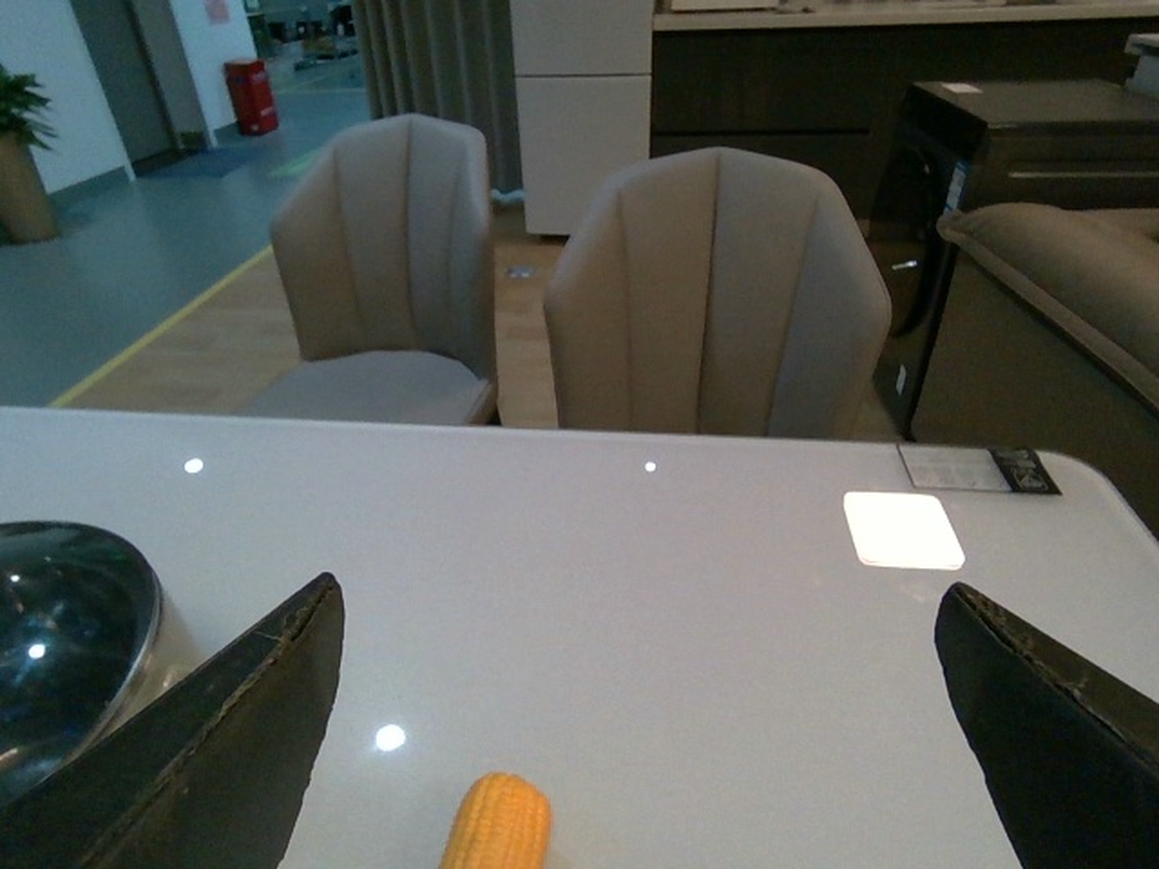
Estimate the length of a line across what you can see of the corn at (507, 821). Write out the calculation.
Real size ≈ 5.3 cm
Edge pixels: (455, 821), (551, 821)
Size in pixels = 551 − 455 = 96 px
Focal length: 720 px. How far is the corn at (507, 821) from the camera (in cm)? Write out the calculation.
Distance = focal length × real size ÷ size in pixels = 720 × 5.3 ÷ 96 = 39.8 cm
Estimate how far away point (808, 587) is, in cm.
60.3
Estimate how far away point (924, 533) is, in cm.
65.5
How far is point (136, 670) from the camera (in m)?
0.35
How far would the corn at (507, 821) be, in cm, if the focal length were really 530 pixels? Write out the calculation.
Distance = focal length × real size ÷ size in pixels = 530 × 5.3 ÷ 96 = 29.3 cm
